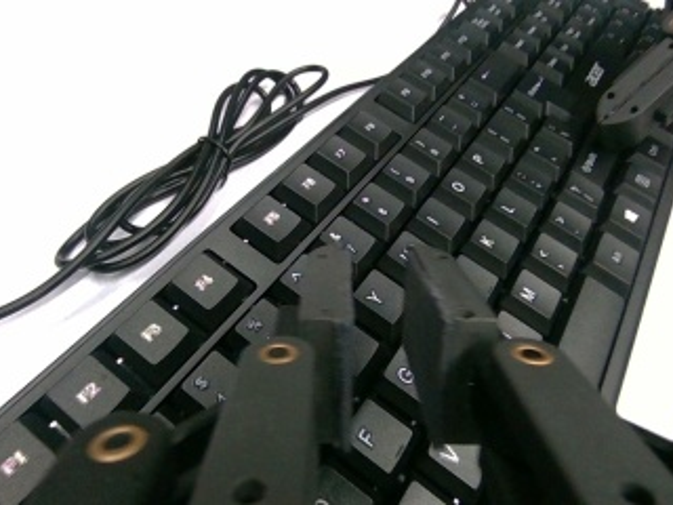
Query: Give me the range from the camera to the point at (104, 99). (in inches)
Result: about 7.5 inches
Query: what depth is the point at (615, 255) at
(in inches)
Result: about 6.3 inches
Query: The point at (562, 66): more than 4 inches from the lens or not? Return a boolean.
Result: true
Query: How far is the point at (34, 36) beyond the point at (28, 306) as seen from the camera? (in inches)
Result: about 3.1 inches
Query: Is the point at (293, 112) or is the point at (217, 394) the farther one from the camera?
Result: the point at (293, 112)
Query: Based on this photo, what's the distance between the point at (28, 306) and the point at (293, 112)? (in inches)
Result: about 4.7 inches
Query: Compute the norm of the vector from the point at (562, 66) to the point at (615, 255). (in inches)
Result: about 4.4 inches
